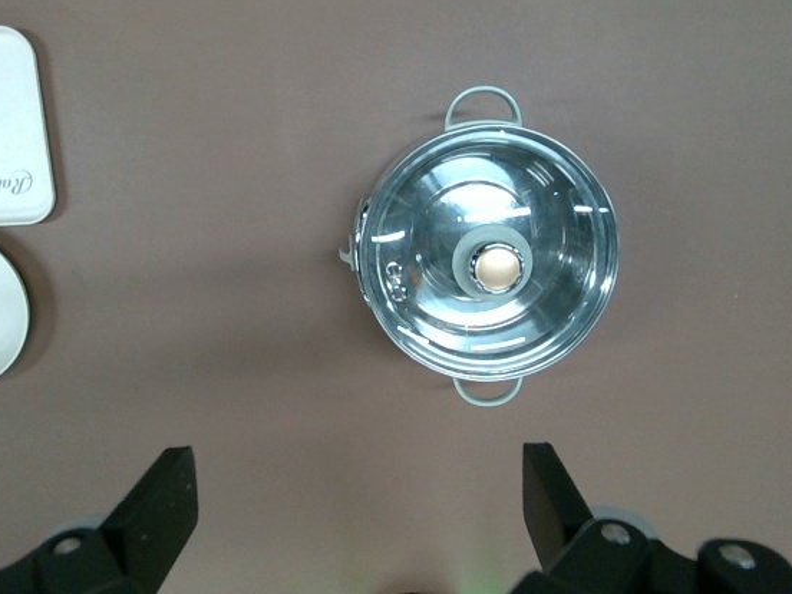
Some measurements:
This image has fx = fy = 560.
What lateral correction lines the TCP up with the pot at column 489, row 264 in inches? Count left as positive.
-3.7

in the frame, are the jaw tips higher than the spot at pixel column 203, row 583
yes

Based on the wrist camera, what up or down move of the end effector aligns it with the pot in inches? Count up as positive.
0.5

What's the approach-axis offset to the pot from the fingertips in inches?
12.3

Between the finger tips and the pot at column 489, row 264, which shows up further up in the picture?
the pot at column 489, row 264

